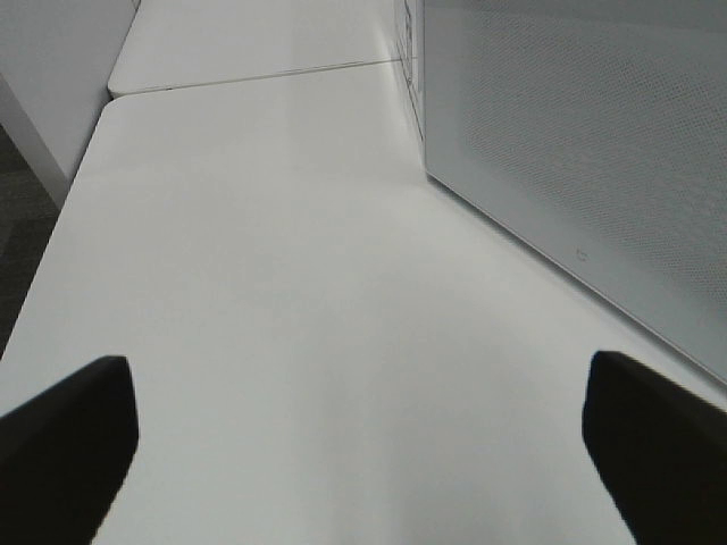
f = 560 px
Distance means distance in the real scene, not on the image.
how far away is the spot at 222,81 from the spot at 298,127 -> ~152 millimeters
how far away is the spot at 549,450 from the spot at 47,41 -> ~610 millimeters
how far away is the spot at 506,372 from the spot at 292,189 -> ~273 millimeters
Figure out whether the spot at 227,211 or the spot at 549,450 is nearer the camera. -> the spot at 549,450
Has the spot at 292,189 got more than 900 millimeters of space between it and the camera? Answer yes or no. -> no
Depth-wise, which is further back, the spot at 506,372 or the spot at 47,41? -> the spot at 47,41
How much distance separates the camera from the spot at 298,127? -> ~620 millimeters
